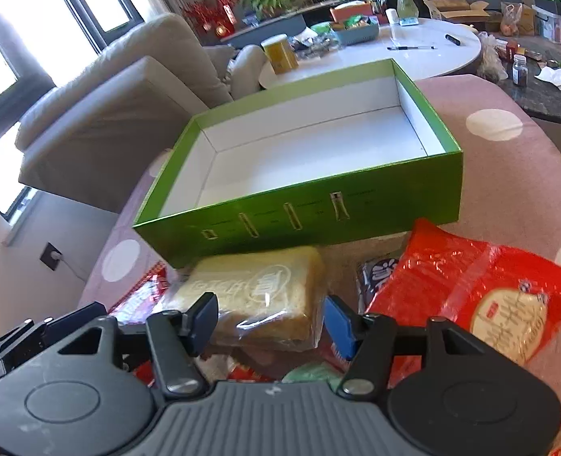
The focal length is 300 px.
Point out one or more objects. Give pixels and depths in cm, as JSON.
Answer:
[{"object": "green box", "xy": [388, 210], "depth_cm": 21.2}, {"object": "bread", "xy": [260, 294], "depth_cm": 19.2}]

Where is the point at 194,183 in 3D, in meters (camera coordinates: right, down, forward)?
(-0.109, -0.056, 0.364)

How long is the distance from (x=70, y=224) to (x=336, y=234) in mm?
1231

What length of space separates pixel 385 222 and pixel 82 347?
8.32 inches

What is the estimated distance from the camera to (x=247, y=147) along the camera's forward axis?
410 mm

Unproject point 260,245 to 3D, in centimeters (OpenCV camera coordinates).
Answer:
(-1.8, 1.5, 25.9)

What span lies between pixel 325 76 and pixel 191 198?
8.84 inches

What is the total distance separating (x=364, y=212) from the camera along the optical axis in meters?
0.216

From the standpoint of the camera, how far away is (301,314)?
17.2 centimetres

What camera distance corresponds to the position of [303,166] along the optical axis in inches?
13.18

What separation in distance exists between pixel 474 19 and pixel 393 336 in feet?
7.976

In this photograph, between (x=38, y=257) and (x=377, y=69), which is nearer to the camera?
(x=377, y=69)

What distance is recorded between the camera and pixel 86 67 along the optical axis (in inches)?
19.89

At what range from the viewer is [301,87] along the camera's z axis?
0.348 m

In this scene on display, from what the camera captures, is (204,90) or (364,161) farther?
(204,90)

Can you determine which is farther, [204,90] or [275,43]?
[275,43]

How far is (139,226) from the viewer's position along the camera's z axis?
25.3cm

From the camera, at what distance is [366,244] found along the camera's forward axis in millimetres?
236
